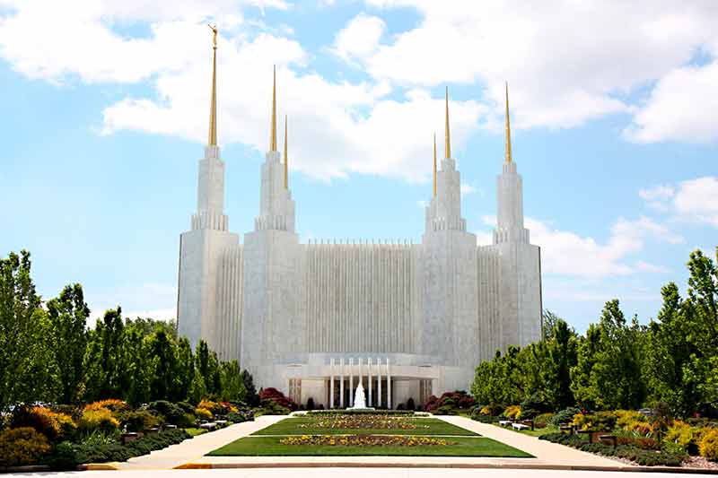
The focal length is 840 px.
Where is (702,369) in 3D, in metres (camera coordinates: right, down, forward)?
(8.01, 3.04, 19.64)

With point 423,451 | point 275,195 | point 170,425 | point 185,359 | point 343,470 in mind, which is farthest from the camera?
point 275,195

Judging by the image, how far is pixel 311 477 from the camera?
46.2 ft

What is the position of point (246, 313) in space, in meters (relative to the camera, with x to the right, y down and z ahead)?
(-8.29, 5.48, 61.94)

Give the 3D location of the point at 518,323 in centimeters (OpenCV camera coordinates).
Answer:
(1240, 657, 6550)

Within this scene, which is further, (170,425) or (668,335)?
(170,425)

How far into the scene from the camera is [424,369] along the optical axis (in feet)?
190

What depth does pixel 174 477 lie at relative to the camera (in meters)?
14.3

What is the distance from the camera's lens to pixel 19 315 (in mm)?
17500

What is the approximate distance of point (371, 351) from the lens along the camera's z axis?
214 ft

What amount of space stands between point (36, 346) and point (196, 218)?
47661 millimetres

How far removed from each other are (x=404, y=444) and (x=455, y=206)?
45.1 metres

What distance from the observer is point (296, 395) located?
58.4 m

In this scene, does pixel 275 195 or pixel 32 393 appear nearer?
pixel 32 393

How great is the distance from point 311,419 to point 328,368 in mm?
18918

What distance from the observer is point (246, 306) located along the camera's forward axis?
6212cm

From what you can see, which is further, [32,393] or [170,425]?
[170,425]

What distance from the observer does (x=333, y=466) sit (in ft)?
52.3

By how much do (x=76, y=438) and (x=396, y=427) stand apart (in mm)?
13022

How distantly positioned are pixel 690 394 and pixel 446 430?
9281 mm

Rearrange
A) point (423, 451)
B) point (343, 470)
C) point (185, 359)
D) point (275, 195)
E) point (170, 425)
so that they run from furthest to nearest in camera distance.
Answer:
point (275, 195)
point (185, 359)
point (170, 425)
point (423, 451)
point (343, 470)

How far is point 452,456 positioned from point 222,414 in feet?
62.9

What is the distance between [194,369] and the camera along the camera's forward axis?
34000 millimetres
